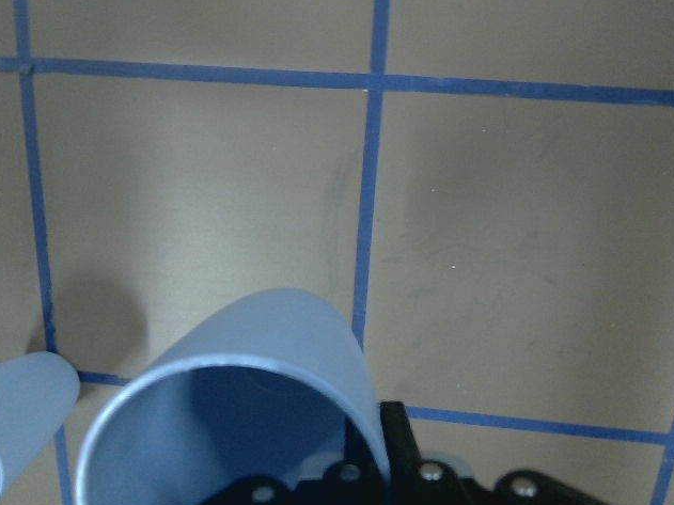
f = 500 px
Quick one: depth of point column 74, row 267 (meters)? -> 0.375 m
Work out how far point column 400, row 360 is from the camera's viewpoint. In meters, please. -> 0.365 m
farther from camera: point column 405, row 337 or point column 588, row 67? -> point column 405, row 337
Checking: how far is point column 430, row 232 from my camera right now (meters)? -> 0.338 m
